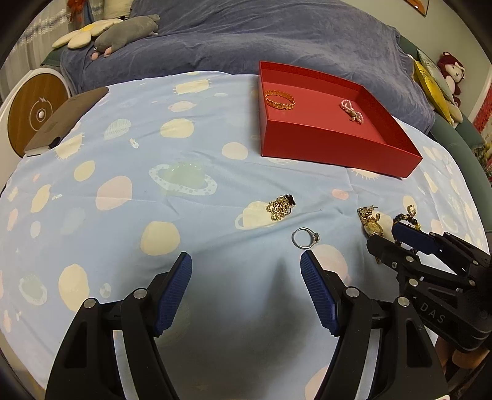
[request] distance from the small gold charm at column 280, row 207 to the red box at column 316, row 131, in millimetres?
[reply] approx. 87 millimetres
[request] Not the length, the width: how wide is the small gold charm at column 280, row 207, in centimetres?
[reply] approx. 2 centimetres
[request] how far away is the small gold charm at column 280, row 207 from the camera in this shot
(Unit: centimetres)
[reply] approx. 18 centimetres
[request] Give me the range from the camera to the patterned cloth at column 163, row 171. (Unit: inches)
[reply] approx. 7 inches
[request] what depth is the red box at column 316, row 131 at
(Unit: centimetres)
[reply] approx. 17 centimetres
